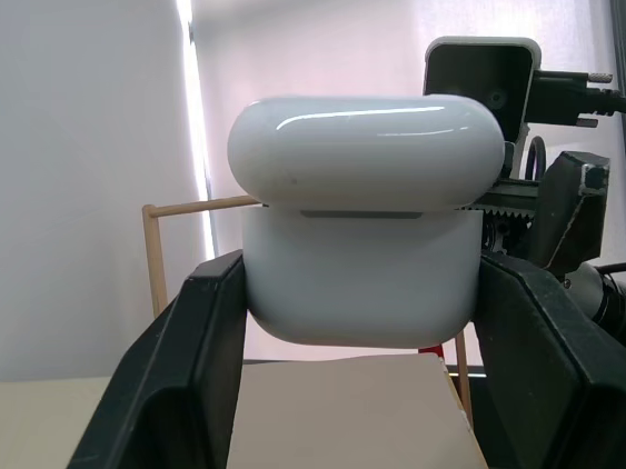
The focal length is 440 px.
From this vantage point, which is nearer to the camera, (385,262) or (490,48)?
(385,262)

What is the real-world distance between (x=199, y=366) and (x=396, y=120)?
5.1cm

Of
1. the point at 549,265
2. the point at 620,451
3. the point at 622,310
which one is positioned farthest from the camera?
the point at 622,310

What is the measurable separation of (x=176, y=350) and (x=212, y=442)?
16mm

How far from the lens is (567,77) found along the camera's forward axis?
0.174 meters

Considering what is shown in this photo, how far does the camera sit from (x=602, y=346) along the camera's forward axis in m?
0.062

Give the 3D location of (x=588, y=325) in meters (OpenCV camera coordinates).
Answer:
(0.042, 0.014, 0.065)

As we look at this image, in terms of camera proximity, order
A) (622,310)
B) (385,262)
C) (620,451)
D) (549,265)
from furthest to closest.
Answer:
(622,310)
(549,265)
(385,262)
(620,451)

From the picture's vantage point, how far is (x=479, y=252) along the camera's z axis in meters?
0.091

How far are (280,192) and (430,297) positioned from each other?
0.037 m

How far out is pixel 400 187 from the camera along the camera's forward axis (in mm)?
78

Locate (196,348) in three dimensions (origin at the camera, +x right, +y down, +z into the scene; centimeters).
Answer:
(-1.7, 1.7, 6.4)

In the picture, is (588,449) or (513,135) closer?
(588,449)

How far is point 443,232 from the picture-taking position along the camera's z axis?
3.40 inches

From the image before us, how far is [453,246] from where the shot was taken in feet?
0.284

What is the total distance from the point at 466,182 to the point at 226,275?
1.87 inches

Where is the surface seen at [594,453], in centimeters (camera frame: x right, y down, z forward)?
(4.1, 3.2, 6.2)

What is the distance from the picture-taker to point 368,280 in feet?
0.292

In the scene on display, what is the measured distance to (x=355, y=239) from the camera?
8.8 centimetres

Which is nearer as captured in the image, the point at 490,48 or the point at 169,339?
the point at 169,339

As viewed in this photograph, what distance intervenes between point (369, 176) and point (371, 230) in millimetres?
14

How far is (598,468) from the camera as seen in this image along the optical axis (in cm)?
6.2
